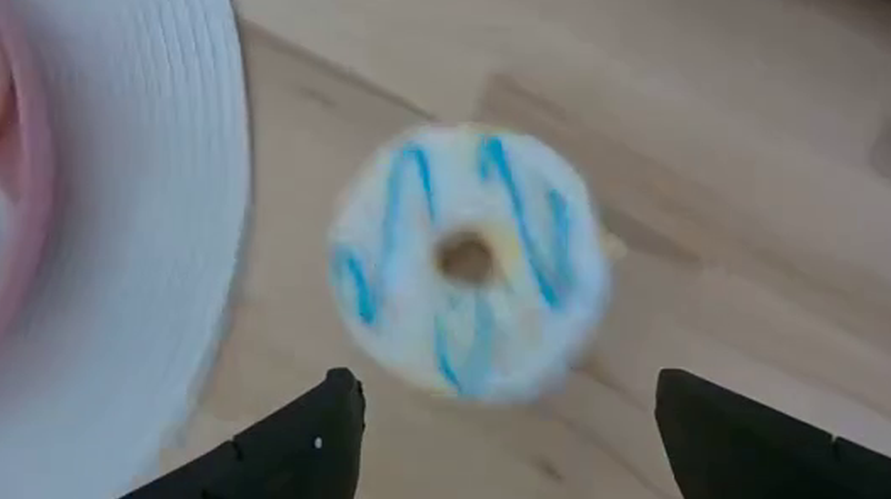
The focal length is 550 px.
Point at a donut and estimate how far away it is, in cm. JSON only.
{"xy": [470, 263], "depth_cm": 15.8}
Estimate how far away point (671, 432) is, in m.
0.099
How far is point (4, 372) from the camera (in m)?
0.207
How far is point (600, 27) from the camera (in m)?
0.176
